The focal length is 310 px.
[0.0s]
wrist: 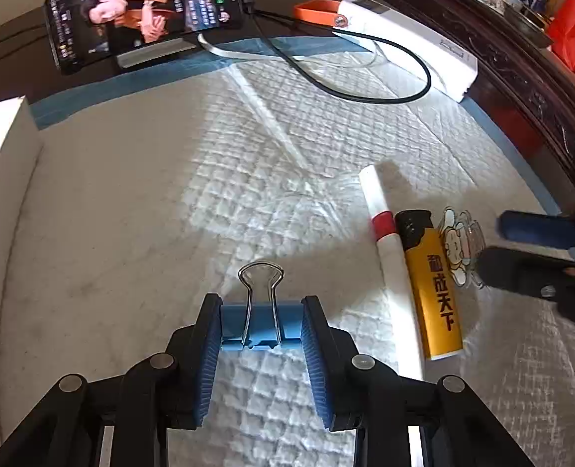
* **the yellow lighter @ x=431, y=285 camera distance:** 133 millimetres
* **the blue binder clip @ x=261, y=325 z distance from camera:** 112 millimetres
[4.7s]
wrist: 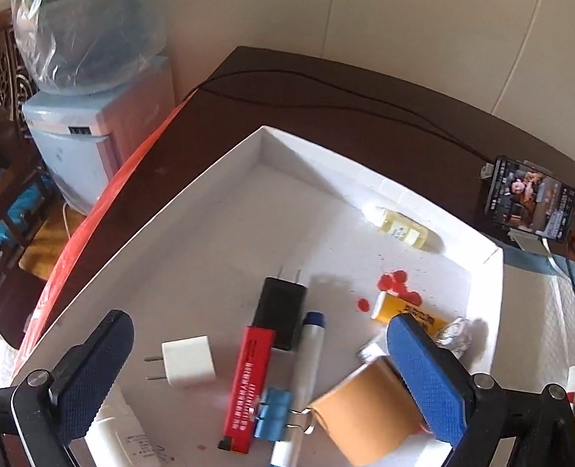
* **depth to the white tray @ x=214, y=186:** 245 millimetres
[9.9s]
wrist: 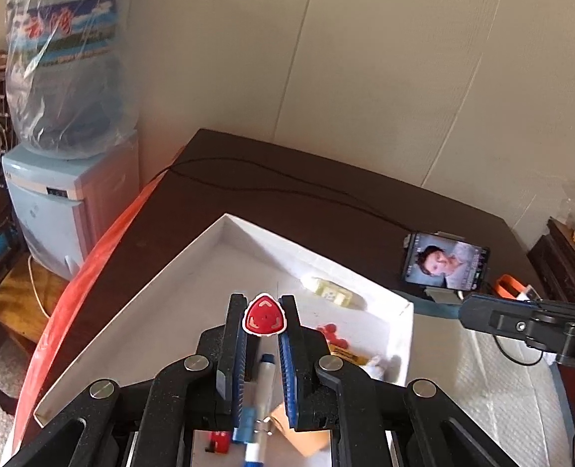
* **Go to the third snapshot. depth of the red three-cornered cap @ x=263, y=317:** 99 millimetres
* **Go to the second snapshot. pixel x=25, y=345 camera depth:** 178 millimetres
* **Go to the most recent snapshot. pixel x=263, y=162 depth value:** 574 millimetres
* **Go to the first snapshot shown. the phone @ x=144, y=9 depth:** 170 millimetres
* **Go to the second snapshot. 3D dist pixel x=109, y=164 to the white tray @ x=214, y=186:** 372 millimetres
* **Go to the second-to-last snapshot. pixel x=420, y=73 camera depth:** 510 millimetres
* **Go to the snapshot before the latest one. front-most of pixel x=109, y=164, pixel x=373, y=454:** pixel x=373, y=454
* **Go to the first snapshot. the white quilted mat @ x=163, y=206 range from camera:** 141 millimetres
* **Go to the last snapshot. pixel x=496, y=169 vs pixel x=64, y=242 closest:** pixel x=64, y=242
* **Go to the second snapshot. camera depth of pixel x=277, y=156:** 285 millimetres
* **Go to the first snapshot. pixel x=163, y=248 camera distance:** 132 millimetres
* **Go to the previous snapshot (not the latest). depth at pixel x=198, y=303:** 207 millimetres
